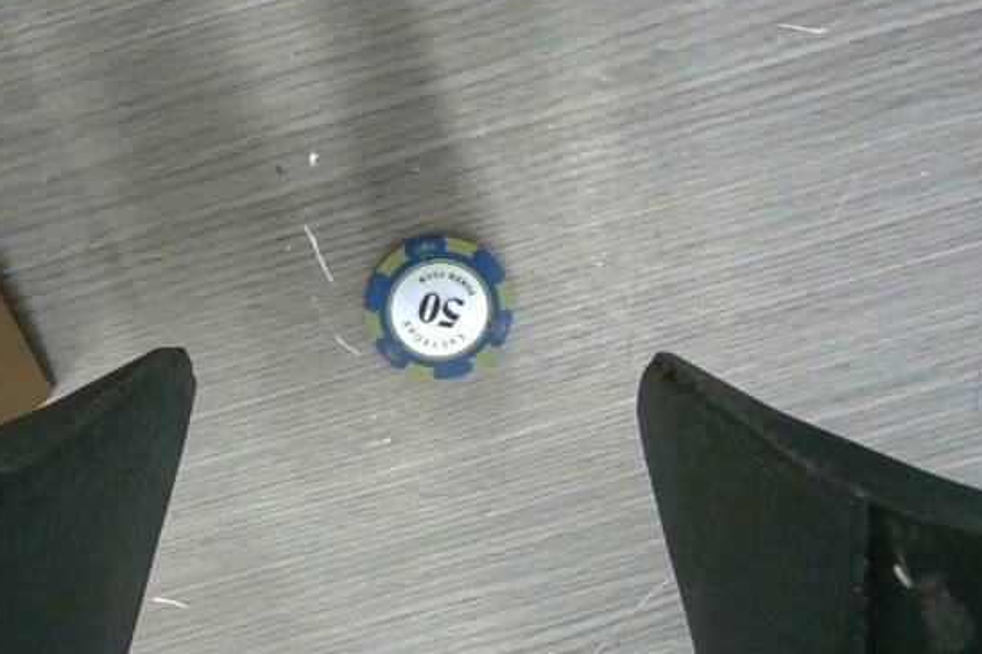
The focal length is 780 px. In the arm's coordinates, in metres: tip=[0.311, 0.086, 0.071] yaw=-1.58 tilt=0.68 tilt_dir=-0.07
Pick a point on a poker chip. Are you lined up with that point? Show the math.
Poker chip: at (441, 289)
Going straight down, the gripper lands at: (402, 300)
Error right in the picture ≈ 0.010 m
Error up in the picture ≈ 0.003 m
Picture right, in the arm's axes = (cos(yaw), sin(yaw)) = (cos(-1.58), sin(-1.58)) = (-0.009, -1.000)
Picture up, in the arm's axes = (-sin(yaw), cos(yaw)) = (1.000, -0.009)
Move = error right × picture right + error up × picture up = 0.010 × (-0.009, -1.000) + 0.003 × (1.000, -0.009) = (0.003, -0.010) m
New position = tip + move = (0.311, 0.086) + (0.003, -0.010) = (0.314, 0.076) m
Length of the move = √(0.003² + (-0.010)²) = 0.010 m
Lined up (within 0.02 m)? 0.010 < 0.02, so yes
